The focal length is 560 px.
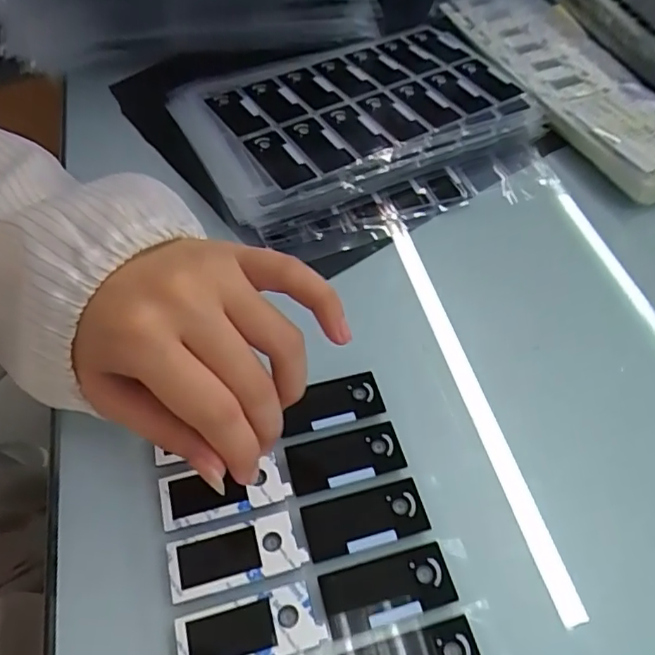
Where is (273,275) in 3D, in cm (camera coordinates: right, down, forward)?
(-2.2, -2.1, 22.5)

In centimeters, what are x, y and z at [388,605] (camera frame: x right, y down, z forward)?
(2.7, 12.5, 25.1)

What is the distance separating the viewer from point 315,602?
0.25 meters

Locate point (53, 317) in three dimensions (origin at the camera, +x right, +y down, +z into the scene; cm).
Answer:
(-10.9, -0.4, 22.2)

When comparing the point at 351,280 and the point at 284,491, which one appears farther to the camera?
the point at 351,280

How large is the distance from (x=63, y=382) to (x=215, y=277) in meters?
0.08

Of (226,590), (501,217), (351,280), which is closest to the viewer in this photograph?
(226,590)

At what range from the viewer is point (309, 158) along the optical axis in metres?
0.39

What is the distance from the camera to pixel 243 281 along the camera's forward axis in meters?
0.23

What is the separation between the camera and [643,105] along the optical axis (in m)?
0.43

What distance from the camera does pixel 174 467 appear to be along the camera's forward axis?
0.28 meters

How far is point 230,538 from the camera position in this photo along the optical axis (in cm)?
26.7

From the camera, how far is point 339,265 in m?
0.37

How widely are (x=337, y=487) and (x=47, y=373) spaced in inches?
5.74

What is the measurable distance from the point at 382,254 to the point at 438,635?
0.22m

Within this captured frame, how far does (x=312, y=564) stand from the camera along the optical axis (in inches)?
10.23

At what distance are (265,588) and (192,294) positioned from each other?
13.9 centimetres

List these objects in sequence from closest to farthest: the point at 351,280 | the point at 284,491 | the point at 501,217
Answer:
the point at 284,491, the point at 351,280, the point at 501,217

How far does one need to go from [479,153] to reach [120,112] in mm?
295

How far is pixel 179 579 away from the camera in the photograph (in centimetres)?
25.6

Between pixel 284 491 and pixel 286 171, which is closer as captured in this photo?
pixel 284 491

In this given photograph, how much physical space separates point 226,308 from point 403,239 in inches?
8.37

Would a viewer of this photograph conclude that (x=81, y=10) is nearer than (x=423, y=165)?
No
